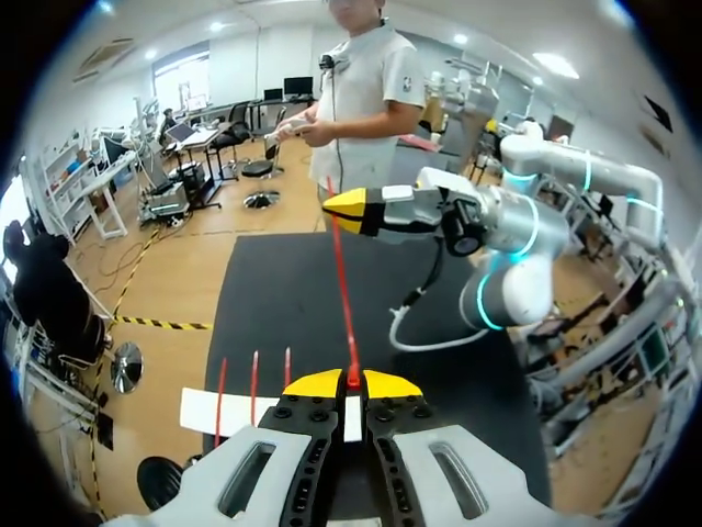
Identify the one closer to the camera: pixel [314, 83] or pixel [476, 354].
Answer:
Pixel [476, 354].
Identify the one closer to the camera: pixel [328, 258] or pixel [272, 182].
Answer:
Pixel [328, 258].
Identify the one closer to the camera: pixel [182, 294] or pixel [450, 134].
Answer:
Pixel [182, 294].
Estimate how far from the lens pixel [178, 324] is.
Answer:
1.16 m.
